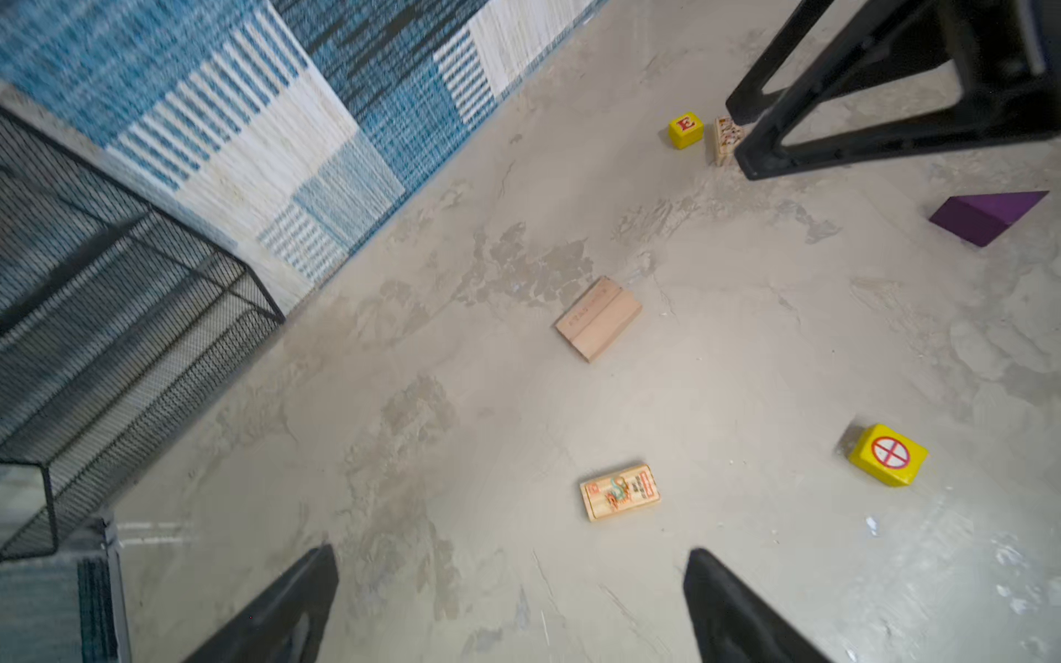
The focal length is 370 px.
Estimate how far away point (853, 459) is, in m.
0.276
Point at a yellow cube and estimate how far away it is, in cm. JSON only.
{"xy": [889, 457], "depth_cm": 26.0}
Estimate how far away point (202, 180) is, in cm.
42.7
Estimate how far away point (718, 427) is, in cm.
31.7
